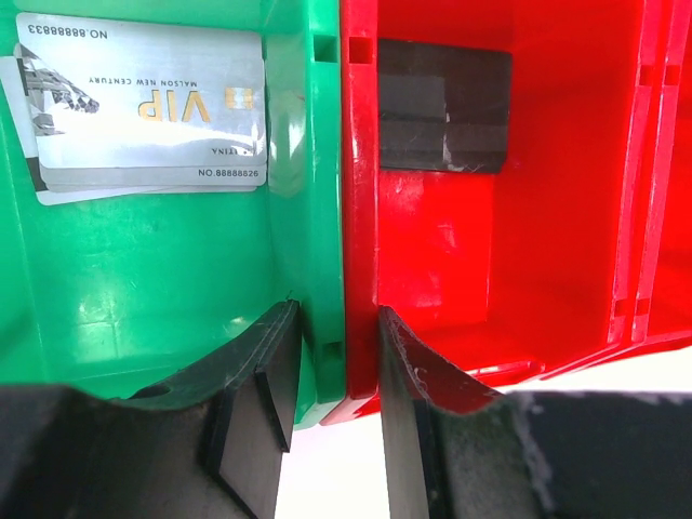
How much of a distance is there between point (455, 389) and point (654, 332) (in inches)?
6.85

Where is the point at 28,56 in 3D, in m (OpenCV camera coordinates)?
(-0.115, -0.073, 0.152)

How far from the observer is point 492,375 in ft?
0.623

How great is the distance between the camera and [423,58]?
187 mm

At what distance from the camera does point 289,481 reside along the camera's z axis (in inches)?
8.98

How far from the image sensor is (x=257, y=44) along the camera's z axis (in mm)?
168

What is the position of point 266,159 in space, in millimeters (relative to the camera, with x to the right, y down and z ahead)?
(-34, -43, 181)

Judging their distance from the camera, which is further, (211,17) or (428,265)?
(428,265)

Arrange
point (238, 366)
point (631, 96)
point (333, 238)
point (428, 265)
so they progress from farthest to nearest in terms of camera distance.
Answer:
point (428, 265) → point (631, 96) → point (333, 238) → point (238, 366)

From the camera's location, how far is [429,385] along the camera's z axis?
7.7 centimetres

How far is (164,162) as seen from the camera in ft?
0.557

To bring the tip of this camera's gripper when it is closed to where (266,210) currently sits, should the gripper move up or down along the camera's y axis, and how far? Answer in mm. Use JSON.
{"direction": "up", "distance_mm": 38}

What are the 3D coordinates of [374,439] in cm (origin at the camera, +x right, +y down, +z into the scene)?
(1.6, 10.3, 24.0)

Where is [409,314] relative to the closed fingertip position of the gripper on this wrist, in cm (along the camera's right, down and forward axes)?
(3.7, 1.2, 7.3)

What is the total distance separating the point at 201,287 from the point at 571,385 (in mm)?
236

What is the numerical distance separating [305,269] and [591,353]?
0.423 feet

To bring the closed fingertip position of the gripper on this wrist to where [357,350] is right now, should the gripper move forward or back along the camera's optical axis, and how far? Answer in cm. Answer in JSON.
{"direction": "back", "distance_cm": 1.9}

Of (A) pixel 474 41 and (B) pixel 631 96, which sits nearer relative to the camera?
(B) pixel 631 96

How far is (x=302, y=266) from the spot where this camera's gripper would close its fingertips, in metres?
0.024

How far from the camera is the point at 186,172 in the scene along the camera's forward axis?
0.567ft

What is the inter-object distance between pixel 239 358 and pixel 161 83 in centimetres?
12.3

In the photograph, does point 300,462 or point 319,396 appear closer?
point 319,396

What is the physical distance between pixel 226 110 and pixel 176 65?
0.078 feet

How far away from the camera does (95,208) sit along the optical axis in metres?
0.171

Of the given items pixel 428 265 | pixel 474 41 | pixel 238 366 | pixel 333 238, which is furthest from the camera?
pixel 428 265

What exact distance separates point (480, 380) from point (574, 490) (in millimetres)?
169

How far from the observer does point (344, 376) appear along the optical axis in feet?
0.433
